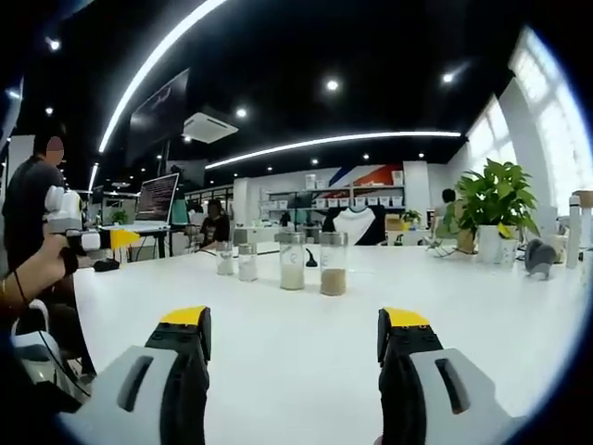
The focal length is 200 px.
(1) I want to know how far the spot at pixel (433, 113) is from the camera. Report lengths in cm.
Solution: 254.2
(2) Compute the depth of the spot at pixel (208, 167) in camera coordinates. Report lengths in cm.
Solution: 488.8
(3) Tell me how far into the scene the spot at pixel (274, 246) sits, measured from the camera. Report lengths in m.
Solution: 1.146
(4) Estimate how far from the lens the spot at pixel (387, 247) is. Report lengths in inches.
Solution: 38.7
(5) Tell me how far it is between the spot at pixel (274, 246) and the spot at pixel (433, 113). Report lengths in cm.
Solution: 374.2
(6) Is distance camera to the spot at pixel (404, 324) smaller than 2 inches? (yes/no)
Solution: no
